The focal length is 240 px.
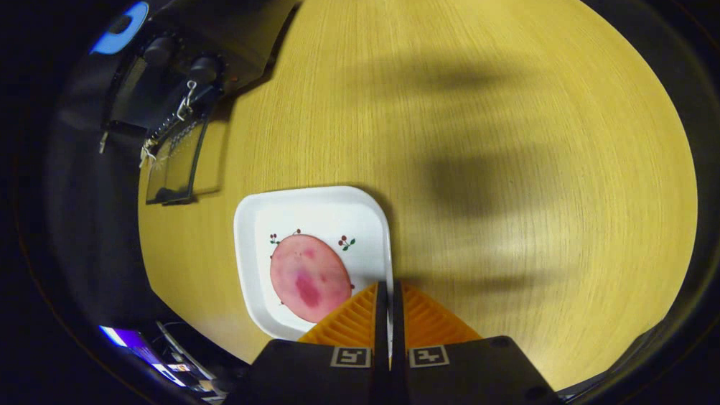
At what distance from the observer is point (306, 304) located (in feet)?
0.593

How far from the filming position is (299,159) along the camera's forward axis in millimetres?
186

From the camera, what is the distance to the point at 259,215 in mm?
208

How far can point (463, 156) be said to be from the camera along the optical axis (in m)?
0.139

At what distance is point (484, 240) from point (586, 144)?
0.361ft

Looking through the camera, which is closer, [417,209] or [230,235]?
[417,209]

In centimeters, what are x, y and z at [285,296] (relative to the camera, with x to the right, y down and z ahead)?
(-7.0, 9.7, 19.1)

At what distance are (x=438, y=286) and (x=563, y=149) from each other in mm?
140

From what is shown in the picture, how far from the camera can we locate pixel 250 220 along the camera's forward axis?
207 mm

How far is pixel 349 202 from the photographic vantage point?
0.550 ft

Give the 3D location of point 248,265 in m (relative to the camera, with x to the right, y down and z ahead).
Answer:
(-0.110, 0.070, 0.205)

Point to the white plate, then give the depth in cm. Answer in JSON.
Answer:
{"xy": [286, 210], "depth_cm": 19.3}

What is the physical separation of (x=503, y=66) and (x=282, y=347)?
229 mm

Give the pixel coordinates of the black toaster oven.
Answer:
[214, 37]

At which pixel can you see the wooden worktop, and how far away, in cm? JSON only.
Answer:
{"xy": [500, 103], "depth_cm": 12.5}

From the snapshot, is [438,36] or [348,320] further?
[438,36]

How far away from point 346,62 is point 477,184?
0.517 feet

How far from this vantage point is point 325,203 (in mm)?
176

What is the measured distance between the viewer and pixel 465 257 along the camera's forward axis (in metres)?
0.140
